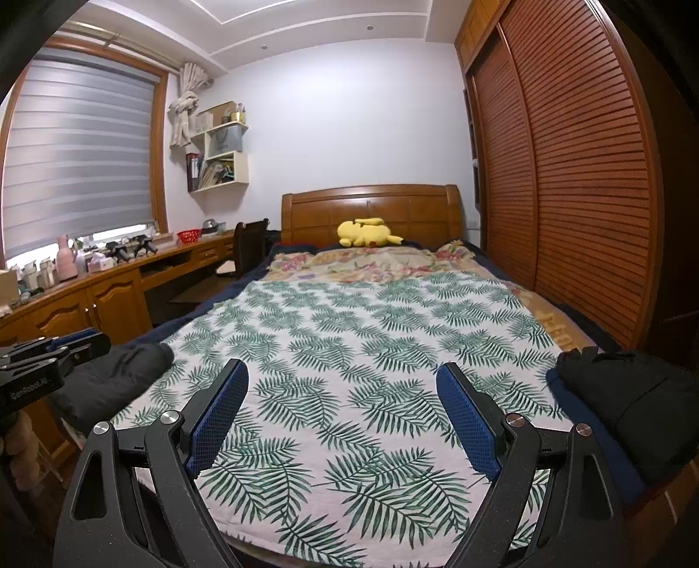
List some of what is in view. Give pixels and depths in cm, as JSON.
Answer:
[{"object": "leaf-print sheet", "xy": [350, 350], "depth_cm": 69.9}]

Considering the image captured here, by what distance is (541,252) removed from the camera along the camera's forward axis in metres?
0.914

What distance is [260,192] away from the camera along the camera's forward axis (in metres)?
2.245

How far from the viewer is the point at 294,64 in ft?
6.019

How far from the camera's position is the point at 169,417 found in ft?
0.214

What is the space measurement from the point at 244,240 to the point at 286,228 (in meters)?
0.635

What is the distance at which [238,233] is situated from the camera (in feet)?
4.936

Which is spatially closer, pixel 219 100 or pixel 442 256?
pixel 442 256

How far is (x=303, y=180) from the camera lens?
215.8cm

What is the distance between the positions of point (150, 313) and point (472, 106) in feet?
8.217

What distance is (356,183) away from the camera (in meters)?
2.098

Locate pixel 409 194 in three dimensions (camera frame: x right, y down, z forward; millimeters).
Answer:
(537, -751, 1988)

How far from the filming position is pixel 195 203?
220.7 centimetres

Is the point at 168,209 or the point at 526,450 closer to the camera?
the point at 526,450

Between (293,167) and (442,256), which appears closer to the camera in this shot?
(442,256)

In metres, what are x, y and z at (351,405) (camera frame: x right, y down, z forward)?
(0.020, 0.224, 0.488)

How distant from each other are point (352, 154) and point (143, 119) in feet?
6.013

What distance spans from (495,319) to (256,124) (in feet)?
7.994
